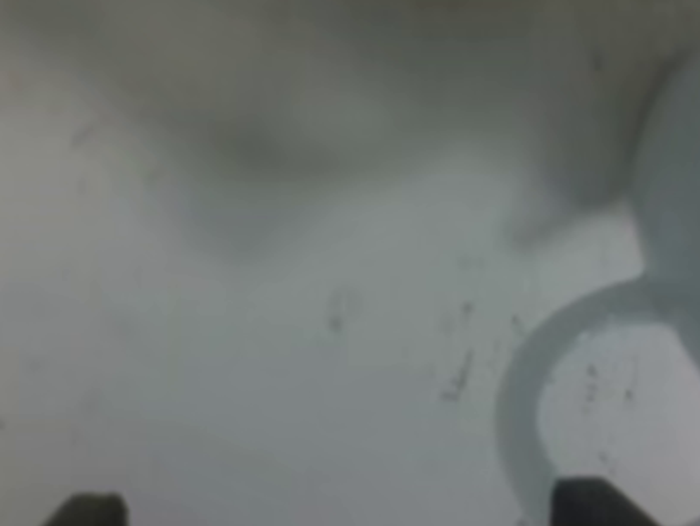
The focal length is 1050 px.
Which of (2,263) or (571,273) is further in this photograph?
(571,273)

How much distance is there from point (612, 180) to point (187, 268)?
2.93 inches

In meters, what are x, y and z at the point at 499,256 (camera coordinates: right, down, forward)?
(0.026, -0.001, 0.184)

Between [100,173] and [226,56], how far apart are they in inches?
1.03

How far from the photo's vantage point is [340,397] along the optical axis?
189mm

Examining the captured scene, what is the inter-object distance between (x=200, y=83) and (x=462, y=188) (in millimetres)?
48

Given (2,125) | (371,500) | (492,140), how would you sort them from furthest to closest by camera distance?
(371,500) → (492,140) → (2,125)

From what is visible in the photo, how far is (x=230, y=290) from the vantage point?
0.568 feet

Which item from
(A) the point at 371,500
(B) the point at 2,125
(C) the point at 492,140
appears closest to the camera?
(B) the point at 2,125

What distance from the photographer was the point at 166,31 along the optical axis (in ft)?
0.493

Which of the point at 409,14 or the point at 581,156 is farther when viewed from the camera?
the point at 581,156

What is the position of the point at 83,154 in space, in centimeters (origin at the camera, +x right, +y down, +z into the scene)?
(-4.0, -1.6, 15.5)

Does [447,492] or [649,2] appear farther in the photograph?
[447,492]

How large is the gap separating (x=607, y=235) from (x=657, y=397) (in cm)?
4.1

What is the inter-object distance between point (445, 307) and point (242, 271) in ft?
0.125

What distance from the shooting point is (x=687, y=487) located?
0.225 m

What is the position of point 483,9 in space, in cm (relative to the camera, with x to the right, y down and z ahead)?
(2.0, -3.9, 16.2)

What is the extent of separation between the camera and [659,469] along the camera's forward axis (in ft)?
0.724

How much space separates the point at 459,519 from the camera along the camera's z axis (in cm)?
21.2

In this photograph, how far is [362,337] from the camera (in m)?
0.185

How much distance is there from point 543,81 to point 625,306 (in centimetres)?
5.0

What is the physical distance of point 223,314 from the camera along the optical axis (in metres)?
0.175

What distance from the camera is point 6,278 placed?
16.1 cm
